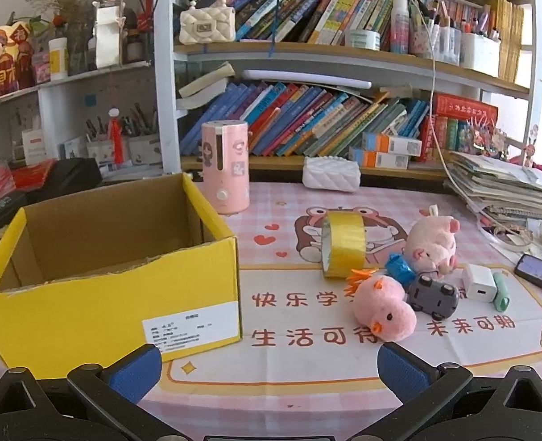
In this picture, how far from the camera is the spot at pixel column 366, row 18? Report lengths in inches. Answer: 26.7 in
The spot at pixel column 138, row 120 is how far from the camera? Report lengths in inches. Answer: 35.8 in
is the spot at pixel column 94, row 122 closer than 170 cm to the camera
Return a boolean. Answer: true
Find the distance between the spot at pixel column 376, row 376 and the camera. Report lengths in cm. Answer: 27.1 cm
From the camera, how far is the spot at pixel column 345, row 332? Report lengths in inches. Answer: 12.9 in
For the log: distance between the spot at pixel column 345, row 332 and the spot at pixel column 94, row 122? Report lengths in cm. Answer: 96.4 cm
